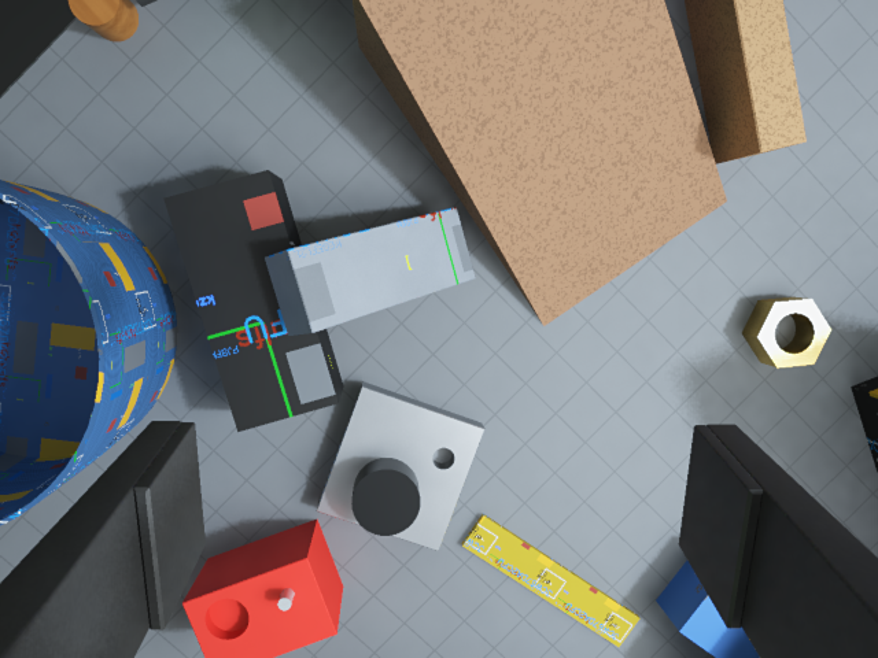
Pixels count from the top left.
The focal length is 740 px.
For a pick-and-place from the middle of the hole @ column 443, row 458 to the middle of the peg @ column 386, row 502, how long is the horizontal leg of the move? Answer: 38 mm.
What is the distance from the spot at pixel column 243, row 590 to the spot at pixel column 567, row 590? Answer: 195 mm.
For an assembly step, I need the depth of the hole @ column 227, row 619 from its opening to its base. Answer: 9 mm.
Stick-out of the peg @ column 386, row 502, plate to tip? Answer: 23 mm.
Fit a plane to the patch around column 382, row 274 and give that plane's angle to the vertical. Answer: 56 deg.
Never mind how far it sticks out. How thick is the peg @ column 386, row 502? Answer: 38 mm.
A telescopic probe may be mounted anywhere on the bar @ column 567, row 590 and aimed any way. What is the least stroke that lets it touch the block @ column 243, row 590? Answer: 76 mm.
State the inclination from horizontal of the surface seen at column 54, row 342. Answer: 0 deg.
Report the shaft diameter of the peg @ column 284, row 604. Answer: 7 mm.
